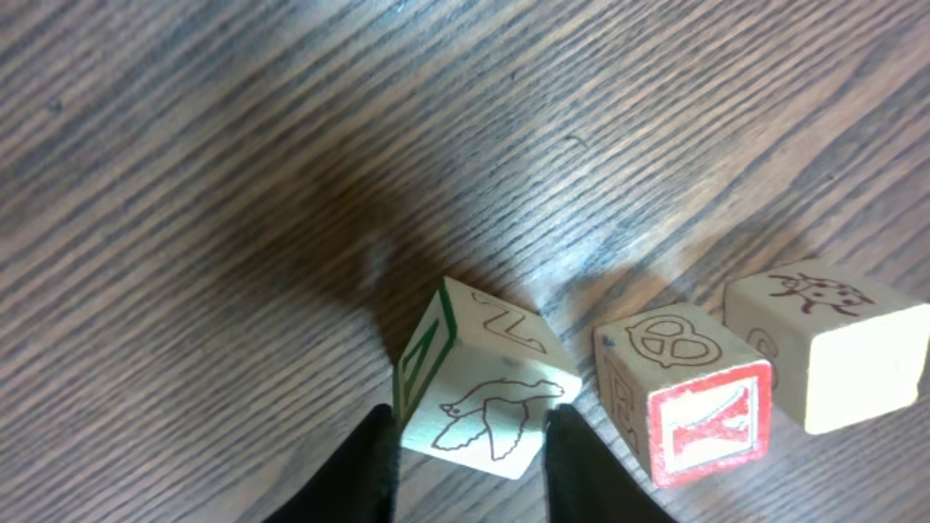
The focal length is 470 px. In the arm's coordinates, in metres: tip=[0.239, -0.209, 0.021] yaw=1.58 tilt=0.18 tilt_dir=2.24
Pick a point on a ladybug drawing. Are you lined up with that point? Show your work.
Ladybug drawing: pixel (821, 291)
Going straight down, the gripper lands at: (462, 428)
Gap right in the image ~ 0.093 m
Gap up in the image ~ 0.019 m
Image right, in the arm's axes = (cos(yaw), sin(yaw)) = (cos(1.58), sin(1.58)) = (-0.009, 1.000)
Image up, in the arm's axes = (-sin(yaw), cos(yaw)) = (-1.000, -0.009)
Move = gap right * image right + gap up * image up = 0.093 * (-0.009, 1.000) + 0.019 * (-1.000, -0.009) = (-0.020, 0.093) m
New position = tip + move = (0.239, -0.209) + (-0.020, 0.093) = (0.219, -0.116) m
Distance to move = sqrt((-0.020)**2 + 0.093**2) = 0.095 m
Lined up (within 0.02 m)? 0.095 >= 0.02, so no
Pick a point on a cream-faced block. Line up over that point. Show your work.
Cream-faced block: pixel (486, 372)
Going straight down, the gripper lands at: (462, 428)
Gap right in the image ~ 0.005 m
Gap up in the image ~ 0.013 m
Image right, in the arm's axes = (cos(yaw), sin(yaw)) = (cos(1.58), sin(1.58)) = (-0.009, 1.000)
Image up, in the arm's axes = (-sin(yaw), cos(yaw)) = (-1.000, -0.009)
Move = gap right * image right + gap up * image up = 0.005 * (-0.009, 1.000) + 0.013 * (-1.000, -0.009) = (-0.013, 0.005) m
New position = tip + move = (0.239, -0.209) + (-0.013, 0.005) = (0.226, -0.204) m
Distance to move = sqrt((-0.013)**2 + 0.005**2) = 0.014 m
Already lined up (within 0.02 m)? 0.014 < 0.02, so yes
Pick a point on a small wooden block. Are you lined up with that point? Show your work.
Small wooden block: pixel (683, 375)
Going straight down, the gripper lands at: (462, 428)
Gap right in the image ~ 0.050 m
Gap up in the image ~ 0.007 m
Image right, in the arm's axes = (cos(yaw), sin(yaw)) = (cos(1.58), sin(1.58)) = (-0.009, 1.000)
Image up, in the arm's axes = (-sin(yaw), cos(yaw)) = (-1.000, -0.009)
Move = gap right * image right + gap up * image up = 0.050 * (-0.009, 1.000) + 0.007 * (-1.000, -0.009) = (-0.007, 0.050) m
New position = tip + move = (0.239, -0.209) + (-0.007, 0.050) = (0.232, -0.159) m
Distance to move = sqrt((-0.007)**2 + 0.050**2) = 0.050 m
Lined up (within 0.02 m)? 0.050 >= 0.02, so no
